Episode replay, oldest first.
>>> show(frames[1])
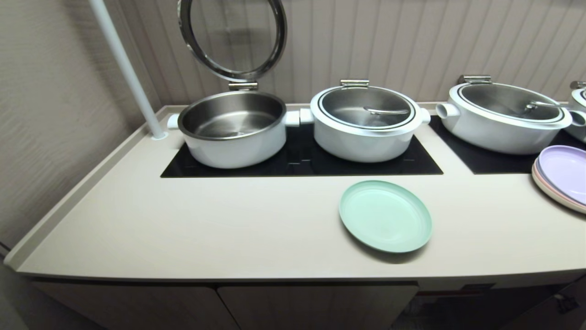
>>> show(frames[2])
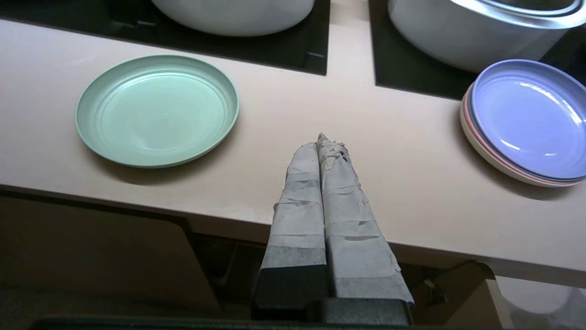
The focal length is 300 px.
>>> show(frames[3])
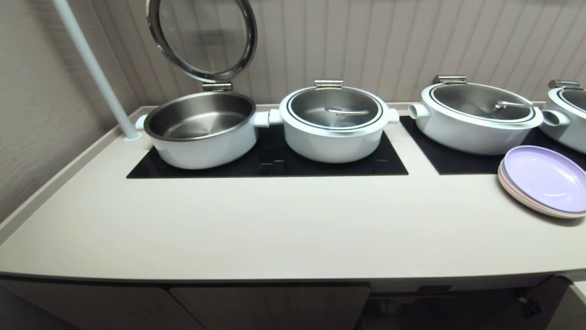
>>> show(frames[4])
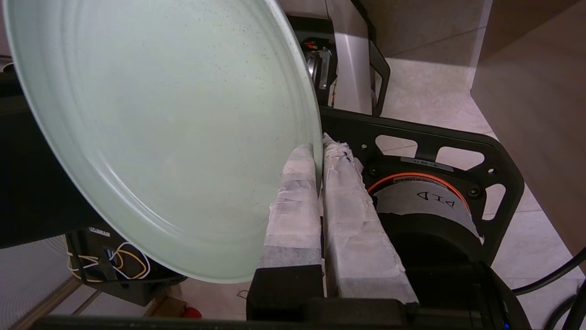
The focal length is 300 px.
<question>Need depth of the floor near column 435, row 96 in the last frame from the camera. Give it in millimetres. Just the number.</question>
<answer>894</answer>
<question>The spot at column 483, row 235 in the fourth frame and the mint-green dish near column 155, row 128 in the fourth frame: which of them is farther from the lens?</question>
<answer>spot at column 483, row 235 in the fourth frame</answer>
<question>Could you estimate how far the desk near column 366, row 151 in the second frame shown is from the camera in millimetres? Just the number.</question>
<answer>402</answer>
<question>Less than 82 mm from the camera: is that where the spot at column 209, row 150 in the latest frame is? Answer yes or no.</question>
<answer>no</answer>
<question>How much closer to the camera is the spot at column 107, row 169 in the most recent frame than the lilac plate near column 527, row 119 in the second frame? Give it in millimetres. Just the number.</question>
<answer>218</answer>
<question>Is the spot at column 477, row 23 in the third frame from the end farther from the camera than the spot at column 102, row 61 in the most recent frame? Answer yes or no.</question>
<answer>yes</answer>
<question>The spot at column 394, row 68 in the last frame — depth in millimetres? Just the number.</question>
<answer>893</answer>
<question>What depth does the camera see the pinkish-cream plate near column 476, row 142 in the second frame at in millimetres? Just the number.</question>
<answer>401</answer>
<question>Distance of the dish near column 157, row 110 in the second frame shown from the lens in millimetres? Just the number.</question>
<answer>391</answer>
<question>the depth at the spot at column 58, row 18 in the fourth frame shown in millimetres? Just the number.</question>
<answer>165</answer>
